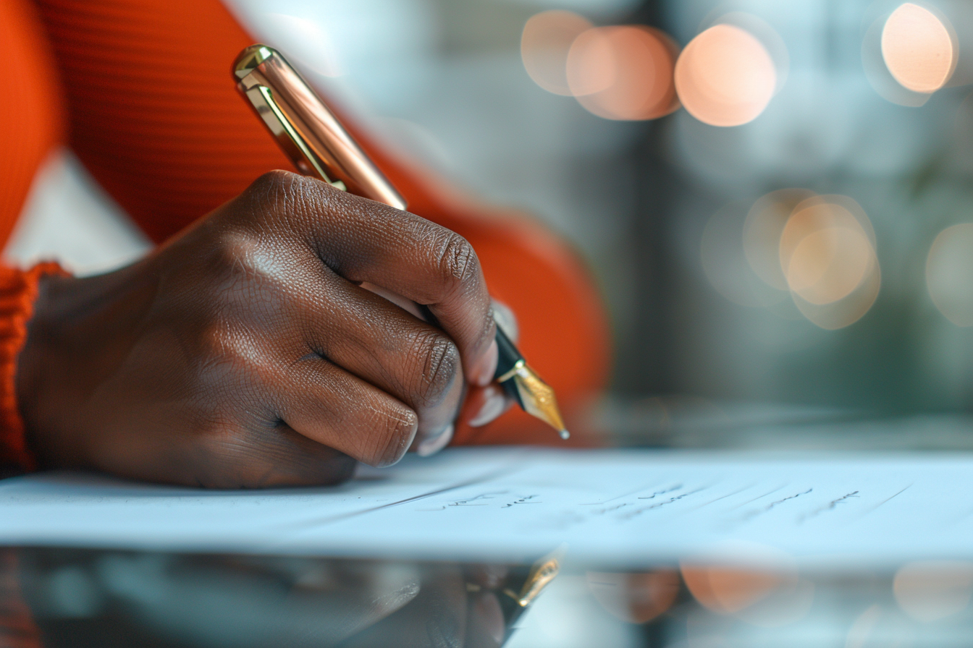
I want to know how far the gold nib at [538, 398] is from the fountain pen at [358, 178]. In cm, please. From the gold nib at [538, 398] to the fountain pen at [358, 178] it is 7.7 cm.
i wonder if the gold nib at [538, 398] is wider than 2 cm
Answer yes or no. no
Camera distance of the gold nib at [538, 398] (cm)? The distance between the lens and the gold nib at [538, 398] is 24.7 cm.
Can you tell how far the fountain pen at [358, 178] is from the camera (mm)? The fountain pen at [358, 178] sits 234 mm from the camera.
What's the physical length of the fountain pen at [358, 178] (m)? The object referred to as the fountain pen at [358, 178] is roughly 0.130 m long.
